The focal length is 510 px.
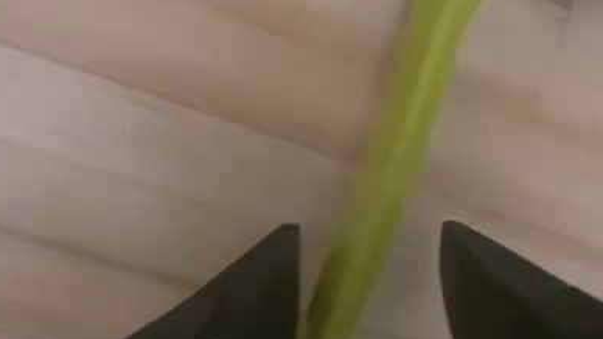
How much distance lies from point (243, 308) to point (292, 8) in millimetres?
67

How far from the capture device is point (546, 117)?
11.4cm

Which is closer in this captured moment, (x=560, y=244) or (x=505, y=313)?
(x=505, y=313)

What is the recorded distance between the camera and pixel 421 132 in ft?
0.35

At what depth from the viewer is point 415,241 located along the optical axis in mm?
115

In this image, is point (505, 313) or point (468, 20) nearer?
point (505, 313)

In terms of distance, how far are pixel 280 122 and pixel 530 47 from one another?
0.06m

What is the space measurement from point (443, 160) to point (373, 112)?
0.02 m

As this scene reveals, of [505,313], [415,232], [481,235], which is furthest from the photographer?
[415,232]

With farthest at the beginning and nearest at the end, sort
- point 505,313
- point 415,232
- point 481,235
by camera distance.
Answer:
point 415,232 > point 481,235 > point 505,313

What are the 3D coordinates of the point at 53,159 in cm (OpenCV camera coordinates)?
(-5.2, -0.2, 10.9)

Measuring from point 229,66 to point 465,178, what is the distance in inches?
2.31

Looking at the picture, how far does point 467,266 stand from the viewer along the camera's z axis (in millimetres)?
87

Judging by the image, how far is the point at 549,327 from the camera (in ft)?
0.21

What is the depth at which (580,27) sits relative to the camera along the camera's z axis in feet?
0.37

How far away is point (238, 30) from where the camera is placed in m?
0.11

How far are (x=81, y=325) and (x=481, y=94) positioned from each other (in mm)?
103

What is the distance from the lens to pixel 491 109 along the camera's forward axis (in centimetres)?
11.3

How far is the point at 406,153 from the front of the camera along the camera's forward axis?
10.7 cm

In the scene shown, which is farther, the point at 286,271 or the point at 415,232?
the point at 415,232

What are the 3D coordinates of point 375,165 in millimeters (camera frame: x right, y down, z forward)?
(16, -1, 110)

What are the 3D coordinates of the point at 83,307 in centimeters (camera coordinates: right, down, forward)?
(-4.8, 3.0, 11.3)

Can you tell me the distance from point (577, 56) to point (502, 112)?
0.02 m
